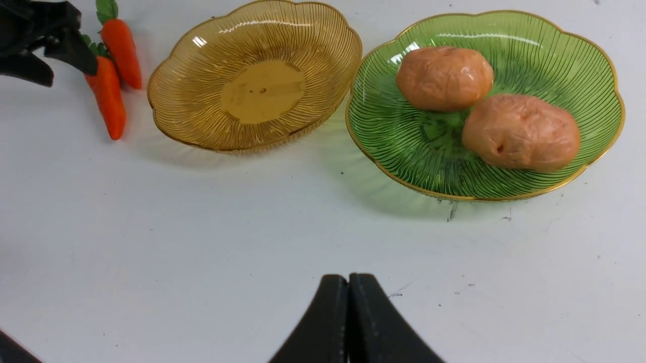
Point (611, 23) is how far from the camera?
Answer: ~20.2in
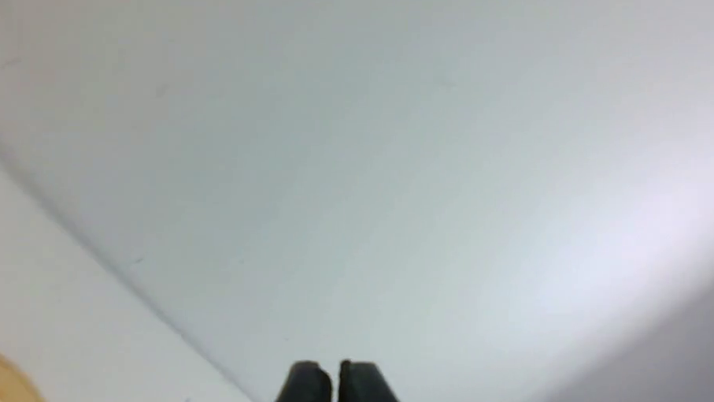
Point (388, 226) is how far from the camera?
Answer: ~27.7in
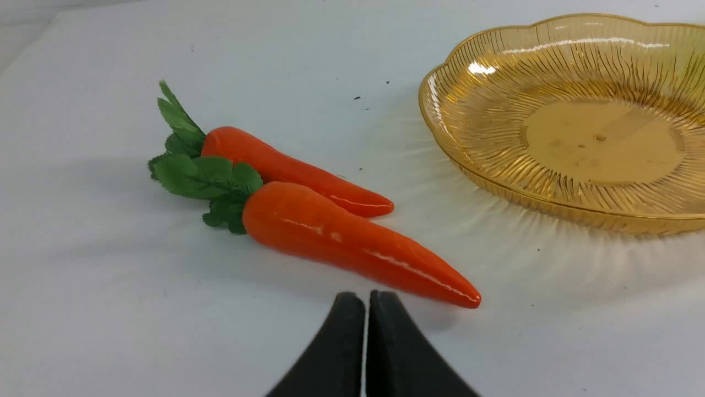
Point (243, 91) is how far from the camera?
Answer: ~17.1in
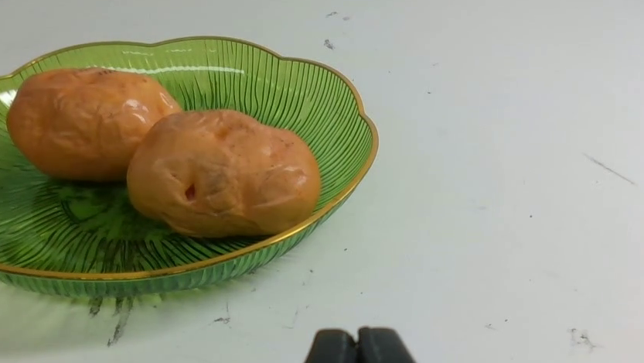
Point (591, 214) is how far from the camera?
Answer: ~15.4in
